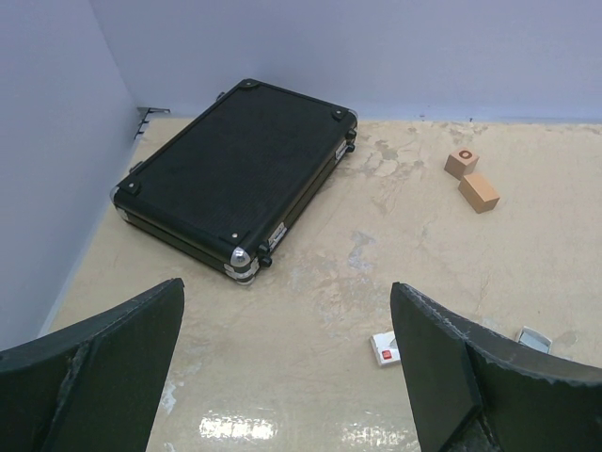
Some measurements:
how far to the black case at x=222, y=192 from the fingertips approximately 309 mm
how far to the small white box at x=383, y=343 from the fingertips approximately 253 mm
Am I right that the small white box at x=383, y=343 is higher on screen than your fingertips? no
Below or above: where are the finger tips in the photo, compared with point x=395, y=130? below
